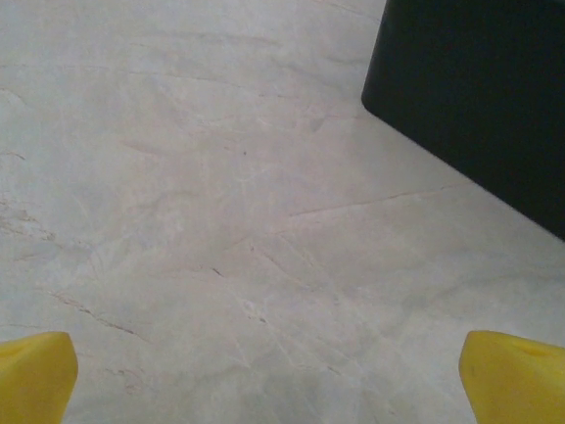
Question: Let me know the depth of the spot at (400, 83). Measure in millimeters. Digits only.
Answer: 171

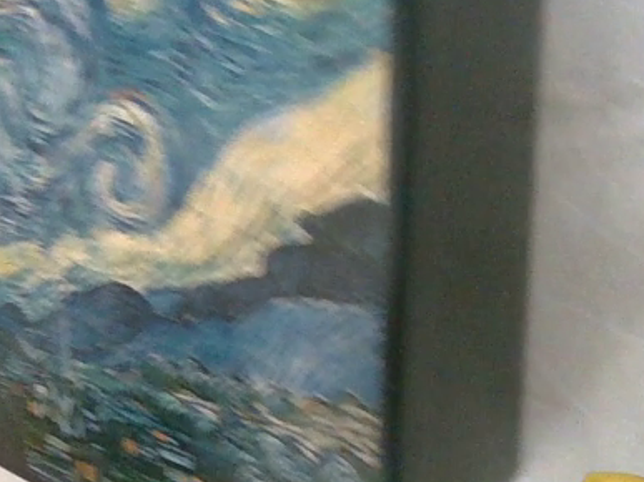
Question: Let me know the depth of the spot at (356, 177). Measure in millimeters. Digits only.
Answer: 124

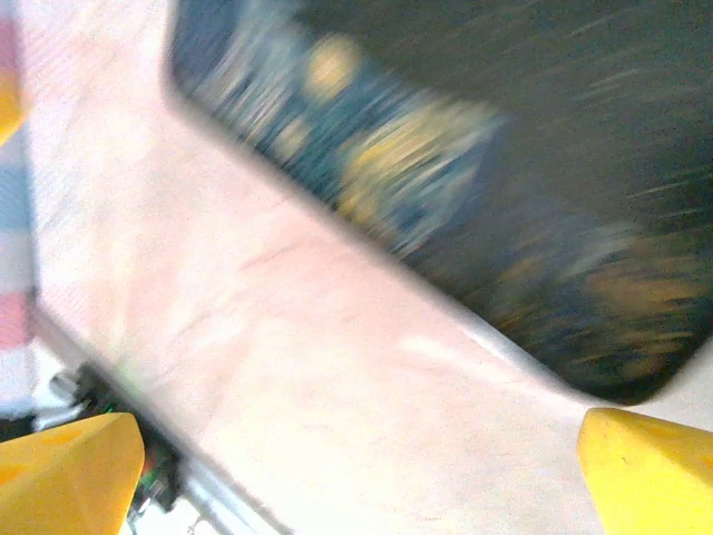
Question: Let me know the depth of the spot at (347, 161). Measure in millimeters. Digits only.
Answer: 112

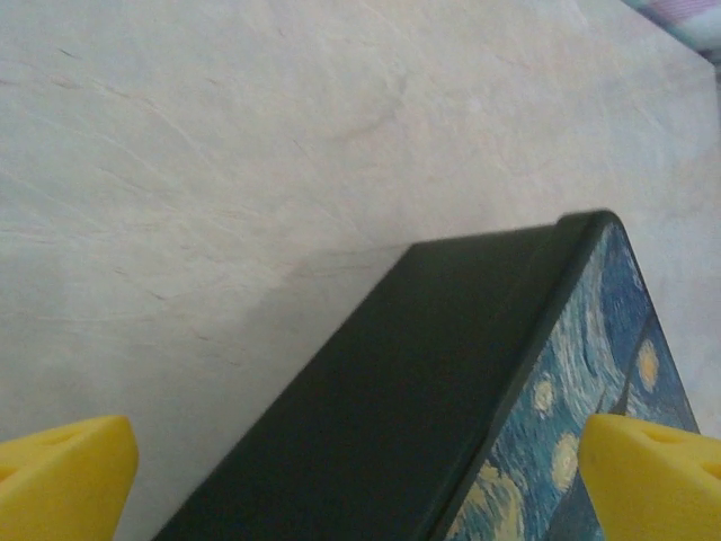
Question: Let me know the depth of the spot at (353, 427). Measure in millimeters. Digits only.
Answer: 121

